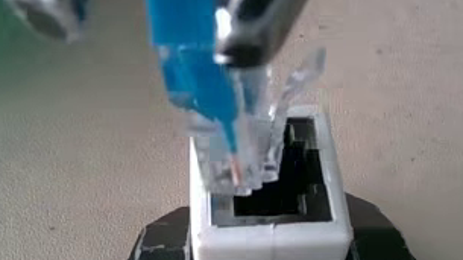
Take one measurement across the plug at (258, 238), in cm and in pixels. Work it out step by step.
Physical size ≈ 1.8 cm
Endpoints: (191, 248), (350, 225)
Size in the image = √((350 - 191)² + (248 - 225)²) = 161 px
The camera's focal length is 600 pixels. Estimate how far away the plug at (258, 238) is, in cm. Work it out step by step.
Depth = focal length × physical size / size in the image = 600 × 1.8 / 161 = 6.7 cm
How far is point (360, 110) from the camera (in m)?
0.11
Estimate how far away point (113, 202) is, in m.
0.10
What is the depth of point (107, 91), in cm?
12.1
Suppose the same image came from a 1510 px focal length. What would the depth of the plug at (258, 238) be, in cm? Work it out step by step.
Depth = focal length × physical size / size in the image = 1510 × 1.8 / 161 = 16.9 cm
